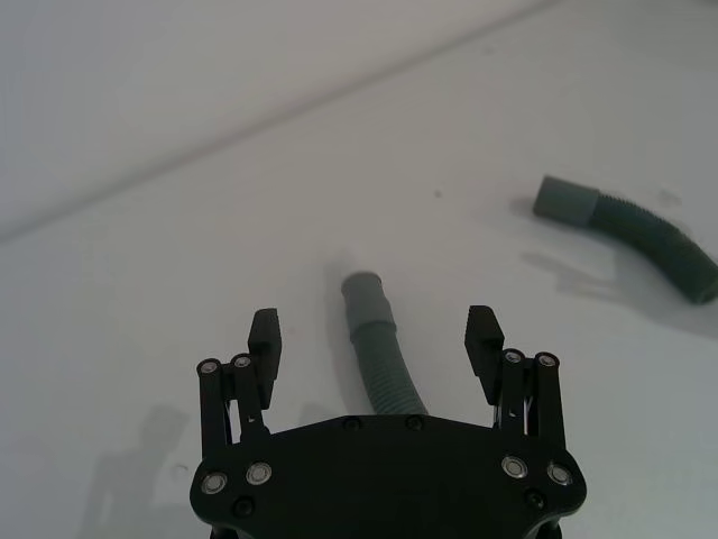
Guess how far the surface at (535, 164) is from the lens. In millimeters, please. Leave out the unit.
393
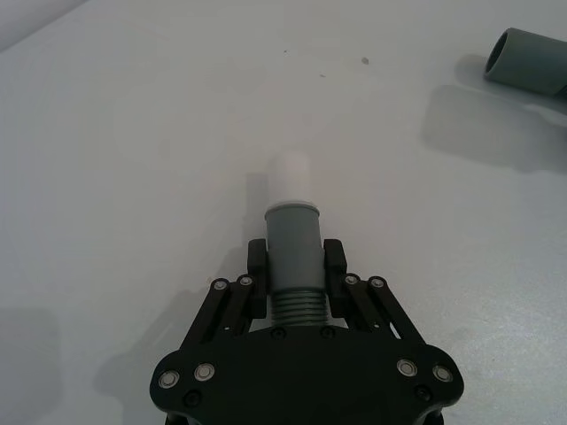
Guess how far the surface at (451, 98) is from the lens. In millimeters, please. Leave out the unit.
190
